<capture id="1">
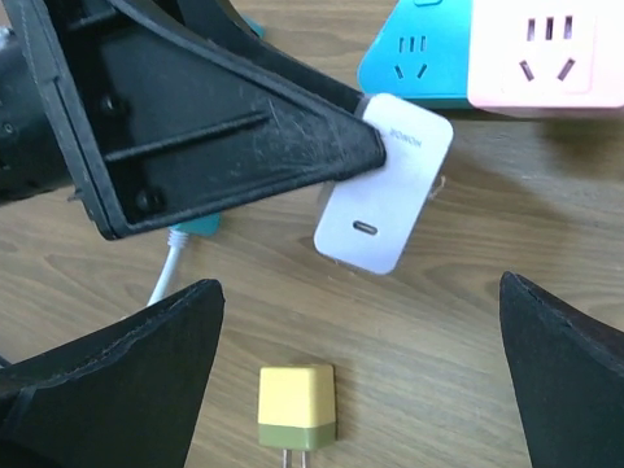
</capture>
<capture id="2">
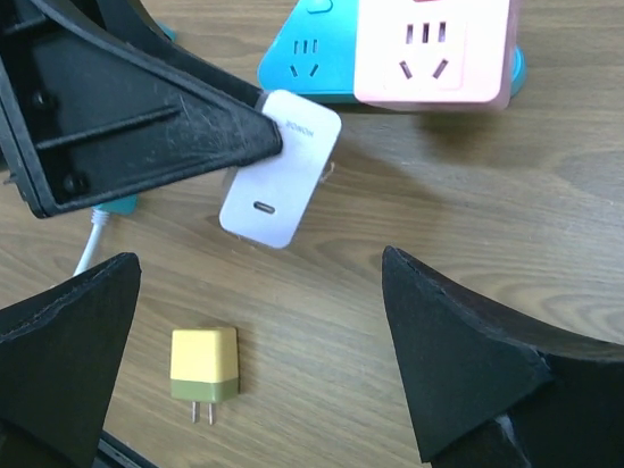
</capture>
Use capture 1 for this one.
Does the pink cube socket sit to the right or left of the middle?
right
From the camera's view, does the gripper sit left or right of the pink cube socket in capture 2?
left
